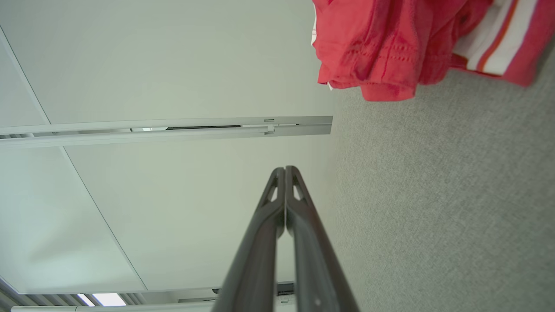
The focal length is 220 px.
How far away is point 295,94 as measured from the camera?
2.397 feet

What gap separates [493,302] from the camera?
121 millimetres

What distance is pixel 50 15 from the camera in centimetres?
57.5

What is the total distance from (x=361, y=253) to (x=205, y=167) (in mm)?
710

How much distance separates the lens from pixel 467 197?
0.443 feet

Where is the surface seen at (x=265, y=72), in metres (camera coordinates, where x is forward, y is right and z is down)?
(0.689, -0.035, -0.263)

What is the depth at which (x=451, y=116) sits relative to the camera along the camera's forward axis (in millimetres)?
143

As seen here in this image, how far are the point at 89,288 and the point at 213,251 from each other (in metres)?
0.830

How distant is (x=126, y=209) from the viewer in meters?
0.969

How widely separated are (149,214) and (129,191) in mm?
145

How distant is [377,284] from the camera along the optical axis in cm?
25.2

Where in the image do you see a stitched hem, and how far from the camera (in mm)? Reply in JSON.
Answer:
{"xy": [370, 59], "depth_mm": 116}

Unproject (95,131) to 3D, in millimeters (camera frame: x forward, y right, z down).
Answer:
(773, -657, -88)

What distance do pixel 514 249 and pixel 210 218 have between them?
103.5 cm

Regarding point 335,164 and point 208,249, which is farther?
point 208,249

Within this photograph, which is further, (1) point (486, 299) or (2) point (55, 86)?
(2) point (55, 86)

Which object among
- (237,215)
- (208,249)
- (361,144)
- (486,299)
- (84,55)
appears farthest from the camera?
(208,249)

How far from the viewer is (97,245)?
3.579 feet
